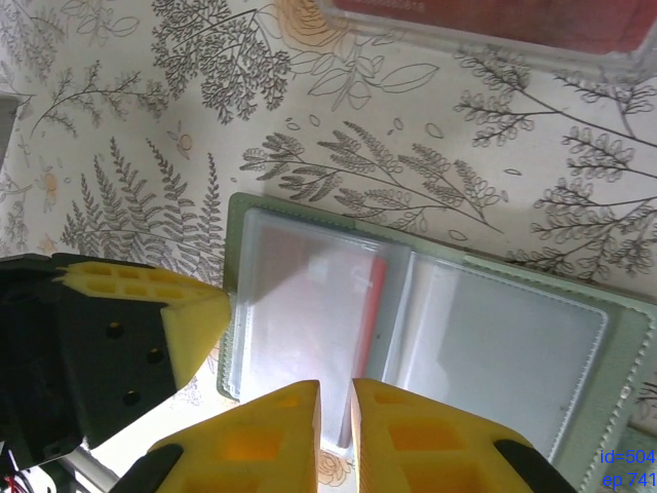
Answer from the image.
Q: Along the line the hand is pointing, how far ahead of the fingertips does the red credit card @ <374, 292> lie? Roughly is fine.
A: 6 centimetres
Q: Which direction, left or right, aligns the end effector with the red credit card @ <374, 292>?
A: right
